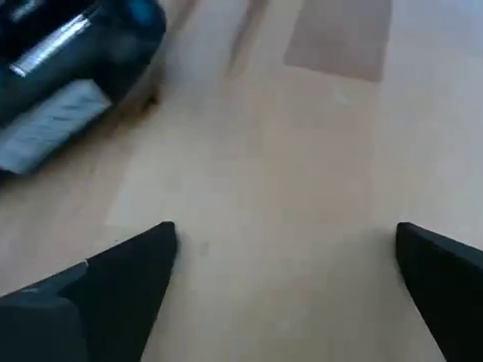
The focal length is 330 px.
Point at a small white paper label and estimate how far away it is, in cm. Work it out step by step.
Location: (21, 144)
Endpoints: (29, 110), (56, 149)
Size in the image = √((56 - 29)² + (149 - 110)²) = 47 px
True size ≈ 1.6 cm
Depth = focal length · true size / size in the image = 330 · 1.6 / 47 = 11.2 cm
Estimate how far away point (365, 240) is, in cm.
11.2
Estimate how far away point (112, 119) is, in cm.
13.6
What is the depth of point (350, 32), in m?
0.151
